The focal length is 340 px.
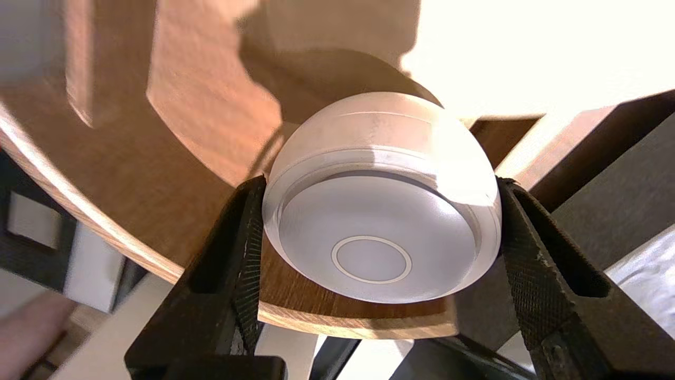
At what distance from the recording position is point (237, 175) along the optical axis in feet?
1.010

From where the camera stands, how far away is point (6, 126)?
202mm

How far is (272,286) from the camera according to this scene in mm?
259

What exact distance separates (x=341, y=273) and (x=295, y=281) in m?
0.158

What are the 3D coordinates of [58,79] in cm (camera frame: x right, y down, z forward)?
(-19.0, -7.6, 22.7)

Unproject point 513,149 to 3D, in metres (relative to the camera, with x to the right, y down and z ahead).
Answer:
(0.097, -0.024, 0.188)

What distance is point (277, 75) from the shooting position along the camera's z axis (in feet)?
0.833

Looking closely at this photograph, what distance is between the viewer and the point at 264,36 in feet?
0.776

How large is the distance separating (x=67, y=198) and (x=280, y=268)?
150 millimetres

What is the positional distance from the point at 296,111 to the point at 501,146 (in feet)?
0.497

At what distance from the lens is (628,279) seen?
1.539 feet

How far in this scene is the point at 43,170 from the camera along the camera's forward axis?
0.211m

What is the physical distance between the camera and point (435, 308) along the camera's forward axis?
221 millimetres

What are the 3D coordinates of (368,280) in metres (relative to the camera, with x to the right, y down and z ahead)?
(0.010, 0.030, 0.114)

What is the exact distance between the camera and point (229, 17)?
0.234 meters
